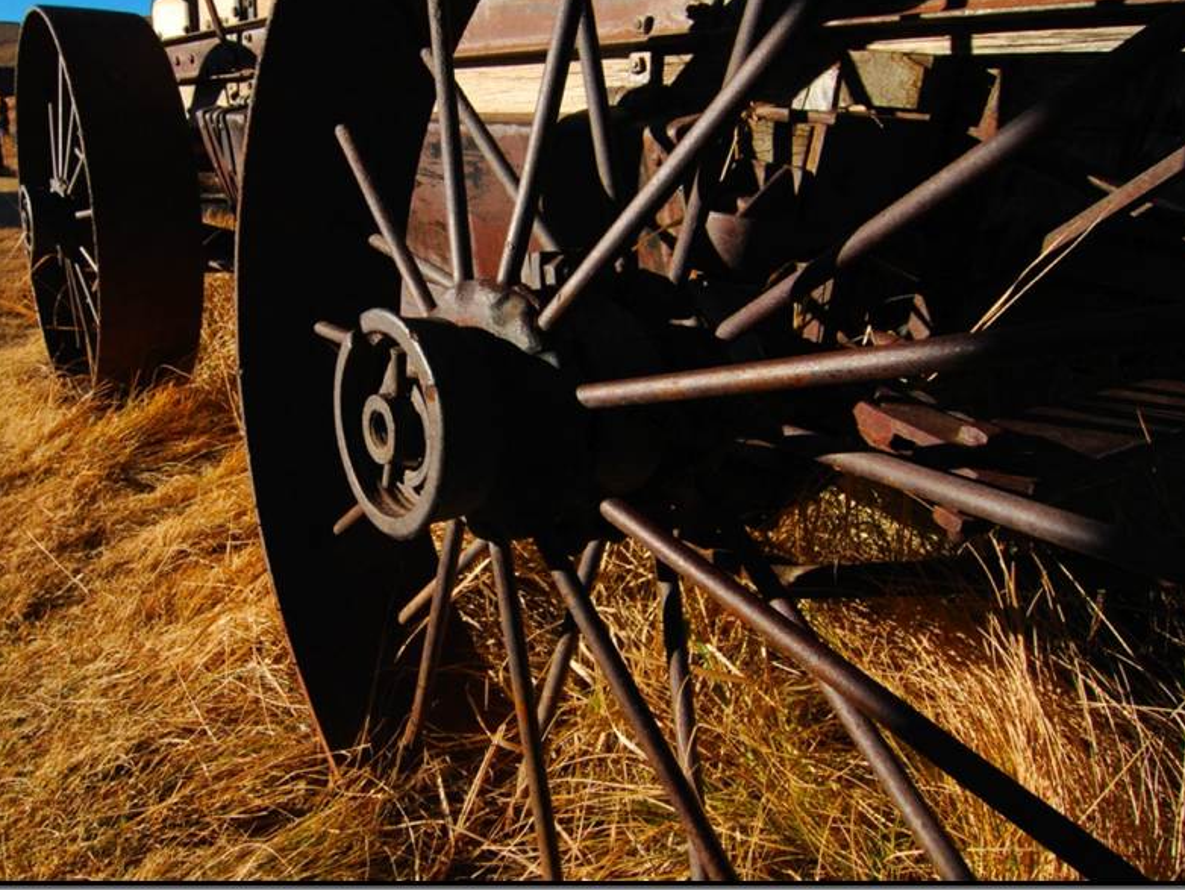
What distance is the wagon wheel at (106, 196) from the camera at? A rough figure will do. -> 10ft
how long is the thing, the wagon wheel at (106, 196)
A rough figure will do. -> 4ft
